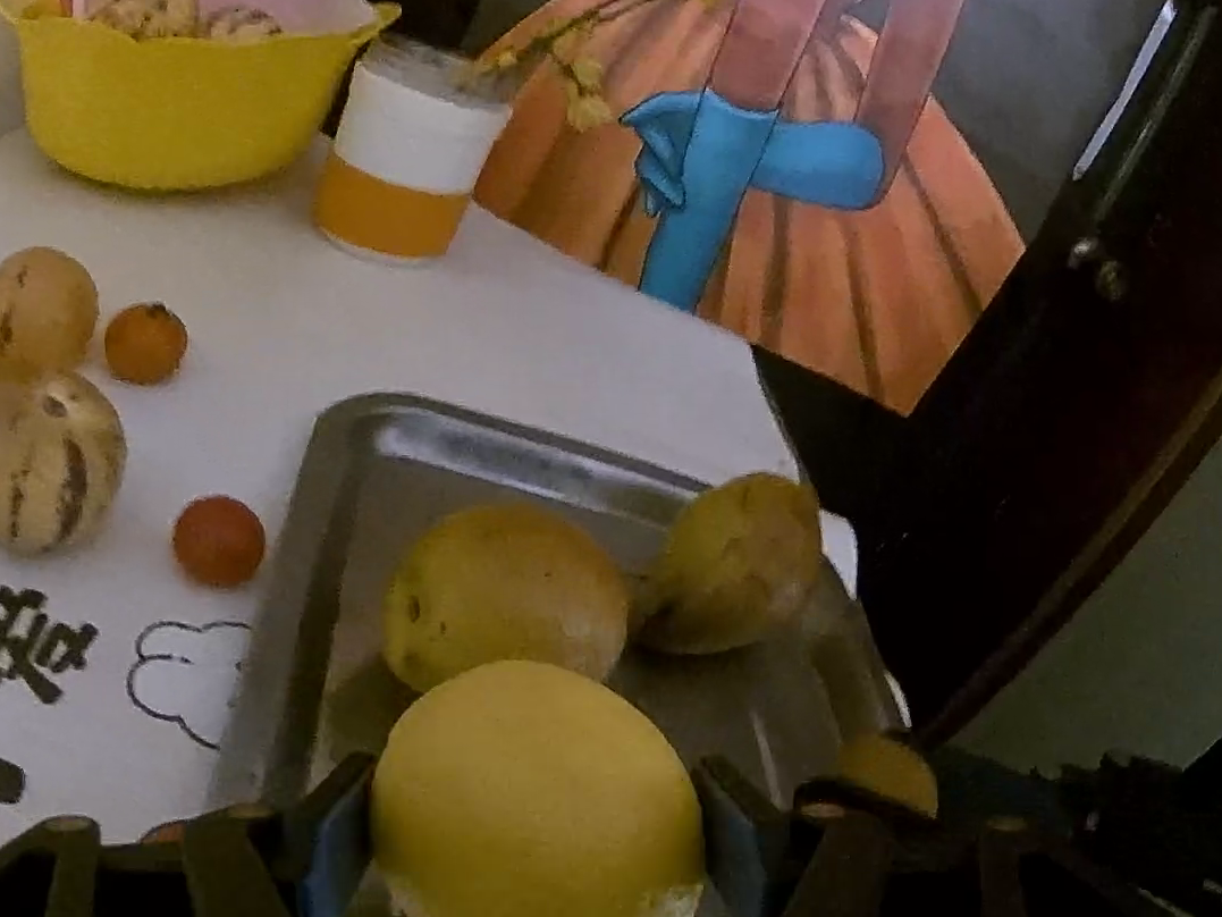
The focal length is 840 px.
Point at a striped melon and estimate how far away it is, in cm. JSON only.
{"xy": [33, 445], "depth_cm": 16.8}
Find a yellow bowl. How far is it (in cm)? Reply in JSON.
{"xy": [166, 112], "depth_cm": 31.0}
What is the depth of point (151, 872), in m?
0.09
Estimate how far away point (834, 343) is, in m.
0.81
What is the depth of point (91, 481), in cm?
18.1
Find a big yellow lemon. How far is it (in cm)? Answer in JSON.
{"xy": [538, 834], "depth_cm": 11.5}
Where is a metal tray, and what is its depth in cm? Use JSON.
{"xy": [387, 465], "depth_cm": 27.9}
